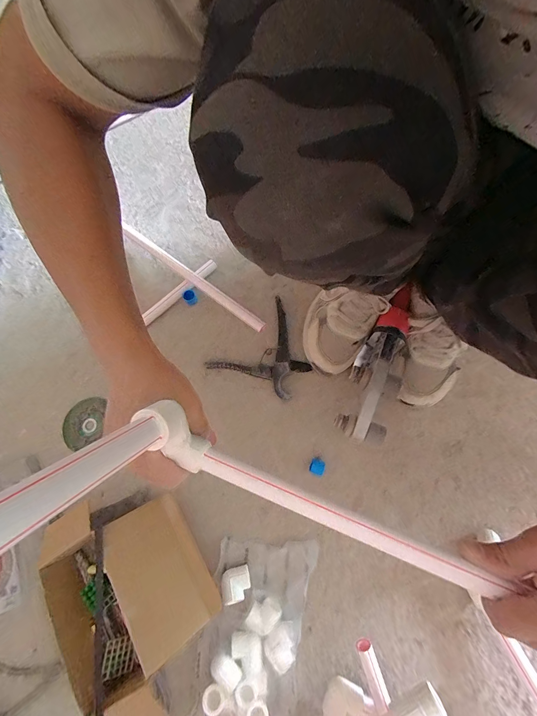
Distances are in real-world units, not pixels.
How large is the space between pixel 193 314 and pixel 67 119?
1.222 feet

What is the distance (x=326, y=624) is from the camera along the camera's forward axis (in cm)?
45.5

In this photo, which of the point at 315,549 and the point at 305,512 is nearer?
the point at 305,512

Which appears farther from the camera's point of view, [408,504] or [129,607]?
[408,504]

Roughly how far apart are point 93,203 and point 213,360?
332 mm

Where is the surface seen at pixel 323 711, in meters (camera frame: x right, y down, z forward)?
(0.073, 0.464, 0.404)

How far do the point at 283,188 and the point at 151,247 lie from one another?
56.3cm

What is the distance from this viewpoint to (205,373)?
0.559 metres

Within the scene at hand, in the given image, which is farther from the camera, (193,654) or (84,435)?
(84,435)

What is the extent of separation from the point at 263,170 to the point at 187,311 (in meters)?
0.484

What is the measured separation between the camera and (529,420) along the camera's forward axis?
52.0 centimetres

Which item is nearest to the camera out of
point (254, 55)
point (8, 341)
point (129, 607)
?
point (254, 55)

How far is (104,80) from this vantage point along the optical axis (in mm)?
196

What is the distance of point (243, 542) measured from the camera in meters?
0.487

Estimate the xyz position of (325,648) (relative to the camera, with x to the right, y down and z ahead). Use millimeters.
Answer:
(83, 419, 444)

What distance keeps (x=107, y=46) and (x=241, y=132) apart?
0.130 m

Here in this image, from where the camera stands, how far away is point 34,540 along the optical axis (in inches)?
18.38

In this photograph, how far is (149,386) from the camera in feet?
0.836

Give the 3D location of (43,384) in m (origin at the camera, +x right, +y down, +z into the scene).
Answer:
(-0.399, 0.047, 0.547)

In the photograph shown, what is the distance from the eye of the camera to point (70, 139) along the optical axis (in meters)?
0.237

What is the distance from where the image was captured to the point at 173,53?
0.178 m

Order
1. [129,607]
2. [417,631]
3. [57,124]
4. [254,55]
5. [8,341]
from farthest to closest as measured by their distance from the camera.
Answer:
[8,341], [417,631], [129,607], [57,124], [254,55]

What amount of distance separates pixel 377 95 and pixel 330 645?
61.5 centimetres
